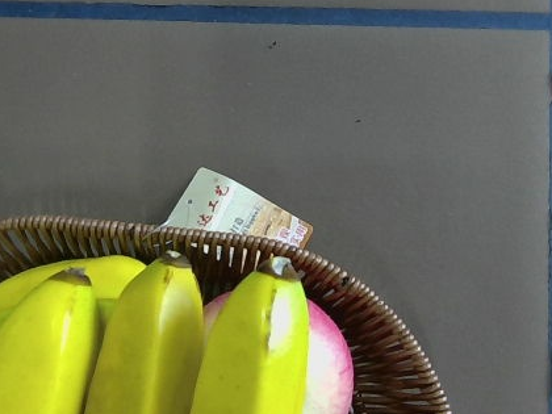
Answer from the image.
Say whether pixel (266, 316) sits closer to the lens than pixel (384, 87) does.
yep
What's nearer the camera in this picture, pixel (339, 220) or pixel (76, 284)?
pixel (76, 284)
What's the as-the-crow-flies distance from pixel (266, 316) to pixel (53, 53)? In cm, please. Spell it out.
twenty-two centimetres
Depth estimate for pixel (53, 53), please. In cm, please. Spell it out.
thirty-five centimetres
